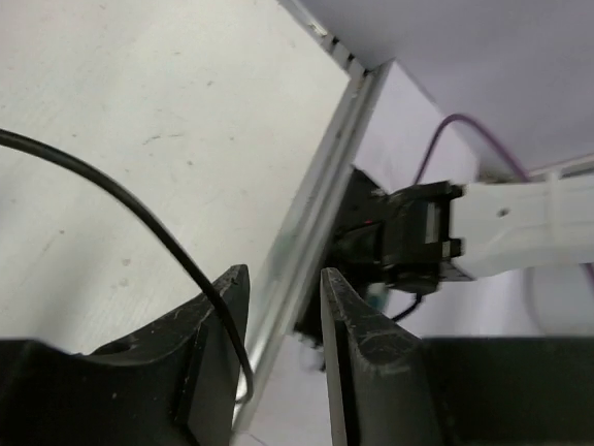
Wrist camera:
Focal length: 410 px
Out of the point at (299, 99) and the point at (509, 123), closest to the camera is the point at (299, 99).
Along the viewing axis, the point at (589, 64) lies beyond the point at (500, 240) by 0.186 metres.
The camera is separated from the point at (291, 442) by 0.358 metres.
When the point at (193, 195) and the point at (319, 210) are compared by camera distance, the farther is the point at (319, 210).
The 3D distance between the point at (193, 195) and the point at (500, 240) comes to 0.242 metres.
